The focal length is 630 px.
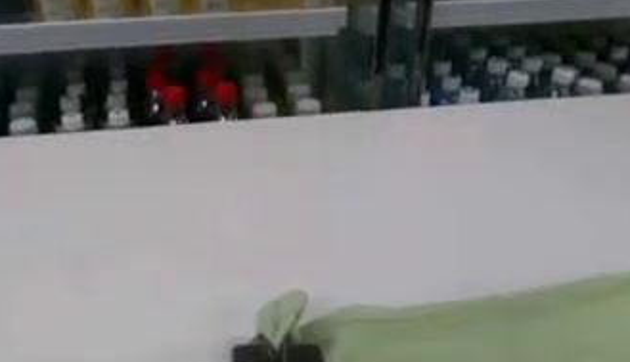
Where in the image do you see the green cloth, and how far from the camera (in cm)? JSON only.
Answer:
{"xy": [282, 315], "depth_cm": 24.5}

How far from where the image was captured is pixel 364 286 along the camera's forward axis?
0.27m

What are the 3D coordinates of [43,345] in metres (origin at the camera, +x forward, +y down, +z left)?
(0.222, 0.061, 0.101)

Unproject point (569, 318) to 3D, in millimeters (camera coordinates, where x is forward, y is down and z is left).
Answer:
(260, 54, -99)

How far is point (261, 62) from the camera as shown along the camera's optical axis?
3.760ft

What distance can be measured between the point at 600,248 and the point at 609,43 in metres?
1.15

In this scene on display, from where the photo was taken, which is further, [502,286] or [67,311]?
[502,286]

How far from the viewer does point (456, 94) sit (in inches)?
42.80

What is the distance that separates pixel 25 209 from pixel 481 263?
8.53 inches

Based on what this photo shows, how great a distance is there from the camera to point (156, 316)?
0.24m

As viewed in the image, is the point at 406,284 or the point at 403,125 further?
the point at 403,125

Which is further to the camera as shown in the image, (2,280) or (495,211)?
(495,211)

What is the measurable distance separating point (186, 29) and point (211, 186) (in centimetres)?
59.6

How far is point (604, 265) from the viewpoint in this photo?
293 millimetres

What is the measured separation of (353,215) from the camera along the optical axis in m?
0.31

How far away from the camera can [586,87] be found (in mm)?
1112

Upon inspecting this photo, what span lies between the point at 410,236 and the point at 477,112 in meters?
0.15

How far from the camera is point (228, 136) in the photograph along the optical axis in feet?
1.23
